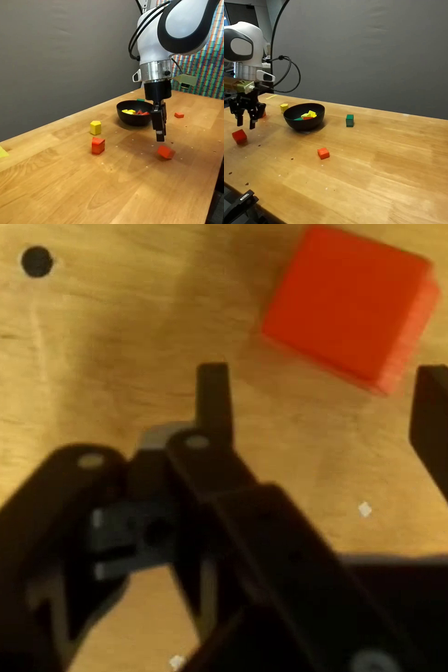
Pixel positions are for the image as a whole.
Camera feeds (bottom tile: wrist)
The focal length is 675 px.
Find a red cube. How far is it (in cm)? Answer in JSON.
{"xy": [352, 306], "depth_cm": 18.6}
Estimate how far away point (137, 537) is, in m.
0.116
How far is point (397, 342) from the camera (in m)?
0.180
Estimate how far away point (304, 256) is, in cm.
19.7
